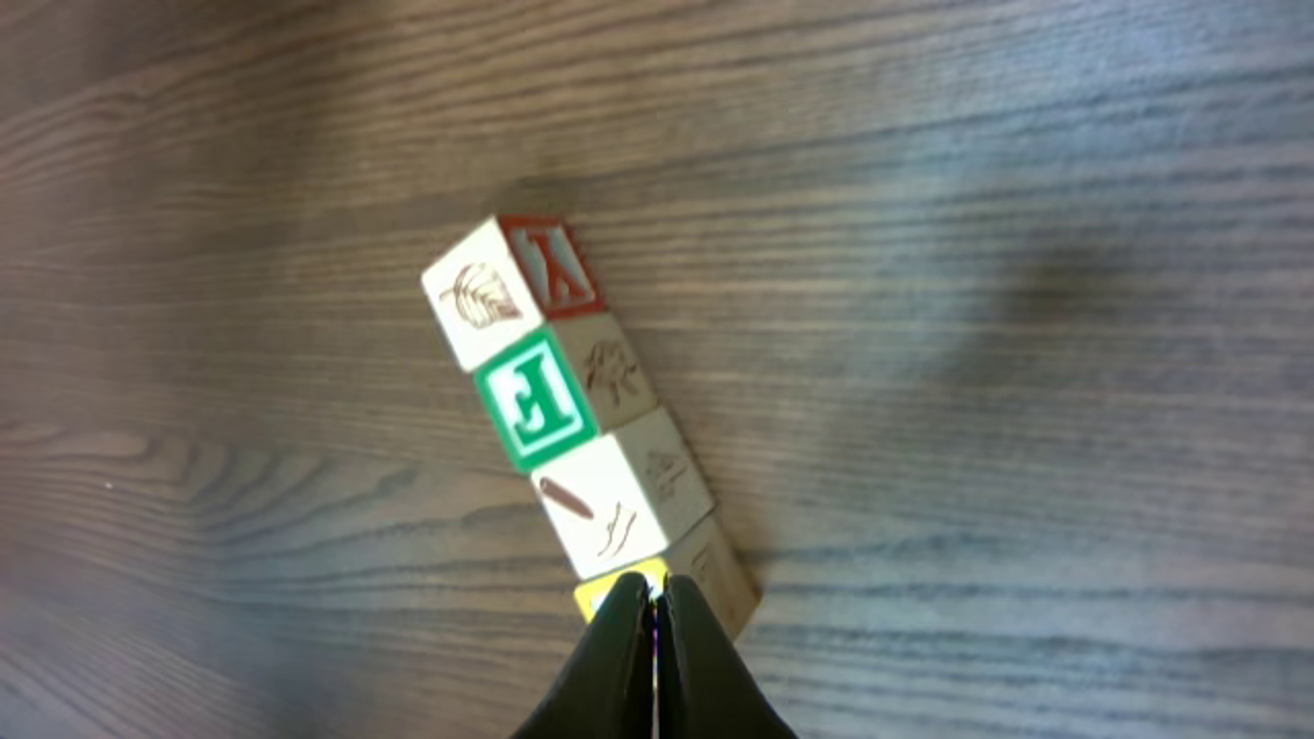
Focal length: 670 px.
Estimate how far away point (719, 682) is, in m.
0.063
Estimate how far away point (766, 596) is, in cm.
17.7
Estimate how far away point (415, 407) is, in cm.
22.8
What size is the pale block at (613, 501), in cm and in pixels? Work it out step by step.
Actual size ≈ 3.9 cm
Endpoints: (557, 529), (694, 463)
Apparent size = √((694 - 557)² + (529 - 463)²) = 152 px
